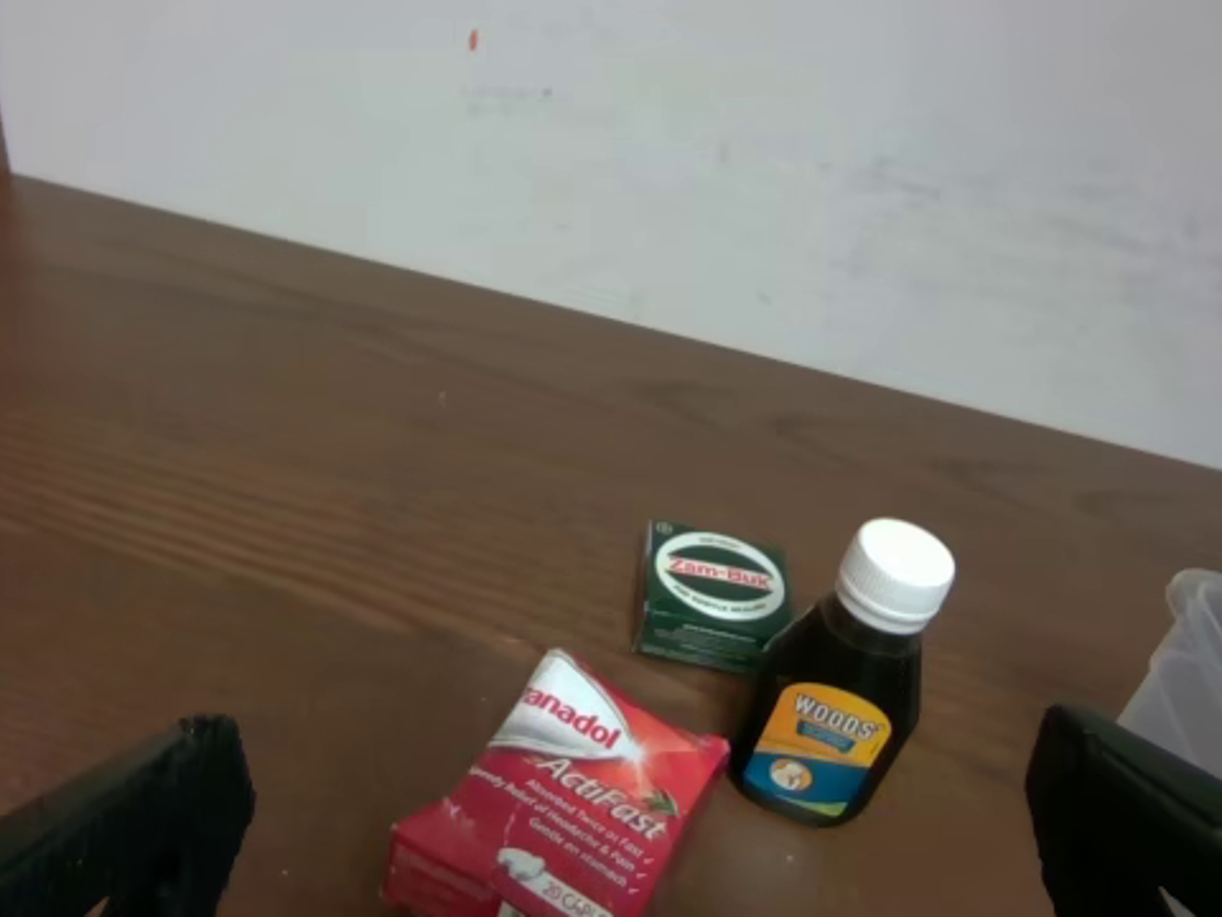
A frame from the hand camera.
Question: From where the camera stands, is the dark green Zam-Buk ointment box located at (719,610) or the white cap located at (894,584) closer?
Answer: the white cap

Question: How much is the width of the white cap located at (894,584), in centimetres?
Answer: 2.9 centimetres

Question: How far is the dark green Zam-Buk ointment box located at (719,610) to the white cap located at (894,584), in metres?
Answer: 0.110 metres

